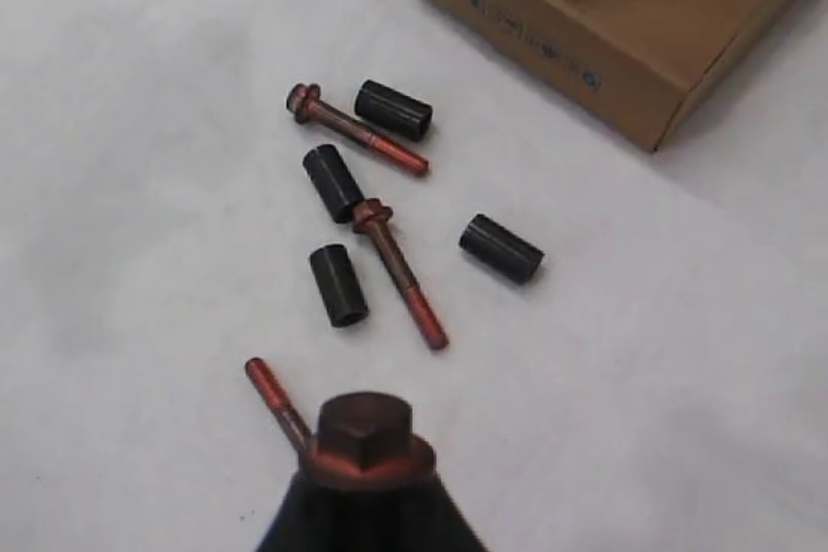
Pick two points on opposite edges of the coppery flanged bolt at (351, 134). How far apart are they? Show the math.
Real size: about 6.2 cm
Edge pixels: (291, 93), (400, 167)
Size in the image = sqrt((400 - 291)^2 + (167 - 93)^2) = 132 px
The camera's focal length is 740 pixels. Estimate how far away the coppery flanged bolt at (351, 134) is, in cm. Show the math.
Depth = focal length * real size / size in the image = 740 * 6.2 / 132 = 34.8 cm
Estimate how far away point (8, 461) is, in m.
0.32
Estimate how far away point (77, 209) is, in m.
0.36
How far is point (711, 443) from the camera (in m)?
0.30
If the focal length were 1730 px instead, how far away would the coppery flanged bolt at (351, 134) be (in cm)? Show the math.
Depth = focal length * real size / size in the image = 1730 * 6.2 / 132 = 81.3 cm
